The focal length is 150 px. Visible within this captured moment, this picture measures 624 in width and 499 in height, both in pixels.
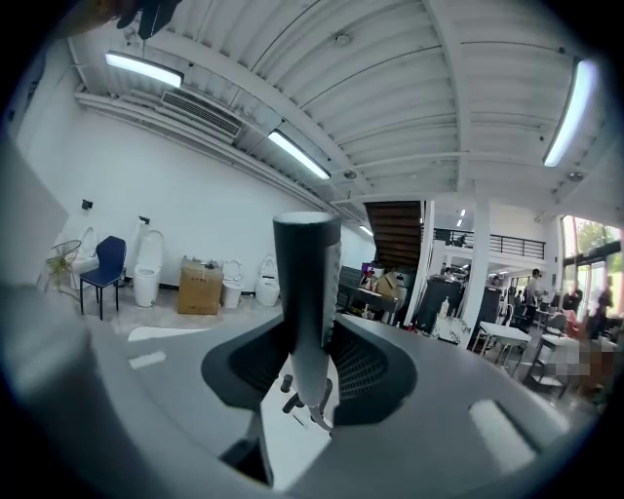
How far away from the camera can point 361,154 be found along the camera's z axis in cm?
206.0

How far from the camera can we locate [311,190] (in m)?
3.836

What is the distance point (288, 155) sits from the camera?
8.243 ft

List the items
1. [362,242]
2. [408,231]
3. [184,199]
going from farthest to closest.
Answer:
[362,242] > [408,231] > [184,199]

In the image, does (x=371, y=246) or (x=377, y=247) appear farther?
(x=371, y=246)

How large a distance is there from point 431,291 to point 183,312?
148.21 inches

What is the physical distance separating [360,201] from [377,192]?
18.39 inches

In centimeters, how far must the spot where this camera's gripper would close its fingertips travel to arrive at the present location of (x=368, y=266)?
332.3

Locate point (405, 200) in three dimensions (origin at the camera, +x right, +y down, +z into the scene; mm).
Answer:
(1839, -900, 2587)

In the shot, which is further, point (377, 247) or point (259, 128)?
point (377, 247)

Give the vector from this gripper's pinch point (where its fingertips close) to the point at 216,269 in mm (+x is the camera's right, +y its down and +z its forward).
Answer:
(-1514, 330, 1986)

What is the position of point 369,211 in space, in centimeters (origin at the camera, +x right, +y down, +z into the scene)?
(142.2, -87.0, 353.1)

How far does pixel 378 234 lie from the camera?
3.911m

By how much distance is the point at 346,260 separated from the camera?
550.4cm

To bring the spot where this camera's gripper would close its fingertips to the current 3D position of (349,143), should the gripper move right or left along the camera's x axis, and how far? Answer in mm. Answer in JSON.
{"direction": "right", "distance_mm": 554}

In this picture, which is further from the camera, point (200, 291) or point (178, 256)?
point (178, 256)

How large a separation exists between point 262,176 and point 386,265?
4.146m

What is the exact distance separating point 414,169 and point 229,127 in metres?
2.932

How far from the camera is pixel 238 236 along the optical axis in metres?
2.807

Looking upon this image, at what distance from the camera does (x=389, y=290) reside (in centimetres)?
227.5

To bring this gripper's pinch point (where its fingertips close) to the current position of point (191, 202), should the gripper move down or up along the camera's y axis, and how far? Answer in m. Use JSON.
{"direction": "up", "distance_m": 0.812}

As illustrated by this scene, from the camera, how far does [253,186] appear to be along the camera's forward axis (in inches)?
114.09

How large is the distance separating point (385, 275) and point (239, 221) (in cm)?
296.9

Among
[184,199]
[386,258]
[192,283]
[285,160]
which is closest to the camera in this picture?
[192,283]

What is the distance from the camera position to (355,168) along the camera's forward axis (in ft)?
6.933

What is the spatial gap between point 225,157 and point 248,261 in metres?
2.142

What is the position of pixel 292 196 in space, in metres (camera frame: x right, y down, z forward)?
(-0.524, -1.253, 3.632)
